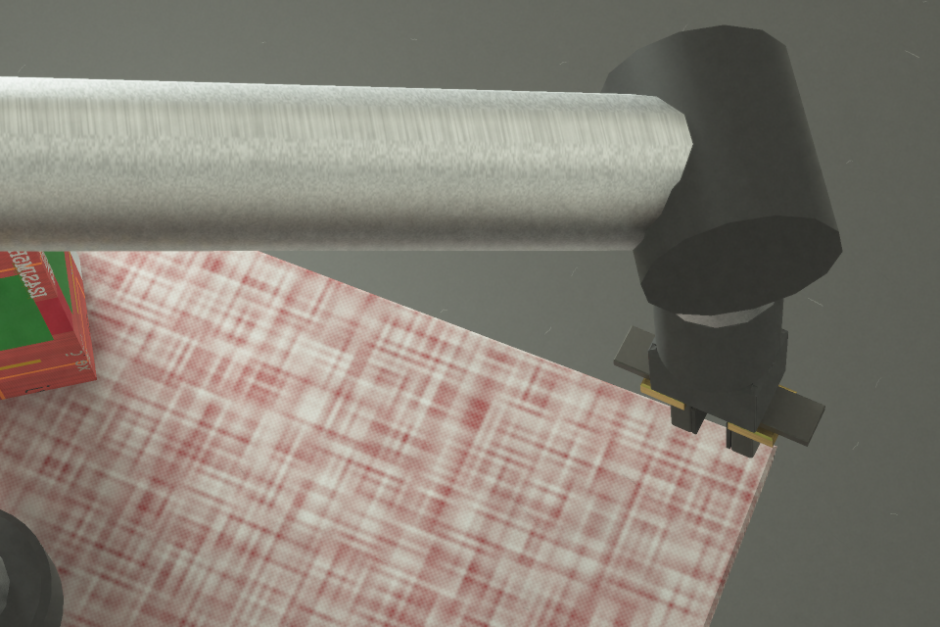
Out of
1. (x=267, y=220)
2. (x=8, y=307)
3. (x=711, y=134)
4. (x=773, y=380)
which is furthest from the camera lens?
(x=8, y=307)

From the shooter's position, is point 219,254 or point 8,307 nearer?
point 8,307

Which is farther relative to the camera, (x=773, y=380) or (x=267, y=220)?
(x=773, y=380)

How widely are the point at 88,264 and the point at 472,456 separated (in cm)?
23.3

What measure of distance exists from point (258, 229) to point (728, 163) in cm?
15.7

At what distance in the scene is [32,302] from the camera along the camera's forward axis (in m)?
0.910

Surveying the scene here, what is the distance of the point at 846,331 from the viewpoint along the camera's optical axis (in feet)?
5.860

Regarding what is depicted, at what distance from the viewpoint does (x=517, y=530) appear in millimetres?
956

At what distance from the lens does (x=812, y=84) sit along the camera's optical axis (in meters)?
1.906

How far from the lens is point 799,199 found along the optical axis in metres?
0.634

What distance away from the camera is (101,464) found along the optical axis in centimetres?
97.6

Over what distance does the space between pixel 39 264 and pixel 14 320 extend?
2.11 inches

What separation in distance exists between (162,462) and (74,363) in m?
0.067

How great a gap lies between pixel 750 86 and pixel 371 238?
14.0 centimetres

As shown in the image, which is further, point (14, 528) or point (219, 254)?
point (219, 254)

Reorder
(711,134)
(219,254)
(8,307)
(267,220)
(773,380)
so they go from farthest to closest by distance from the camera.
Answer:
(219,254) > (8,307) > (773,380) > (711,134) > (267,220)

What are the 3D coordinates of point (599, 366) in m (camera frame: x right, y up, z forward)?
(0.120, -0.049, 1.776)

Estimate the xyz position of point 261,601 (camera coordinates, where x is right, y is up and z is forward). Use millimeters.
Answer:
(-102, -141, 943)

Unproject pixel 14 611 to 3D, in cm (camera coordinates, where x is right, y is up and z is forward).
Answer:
(-21.5, -14.0, 90.7)

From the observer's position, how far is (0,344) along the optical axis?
3.084 feet

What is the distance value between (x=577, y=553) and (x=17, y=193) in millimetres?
450

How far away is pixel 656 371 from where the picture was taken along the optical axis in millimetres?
816

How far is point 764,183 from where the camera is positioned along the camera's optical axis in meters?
0.631
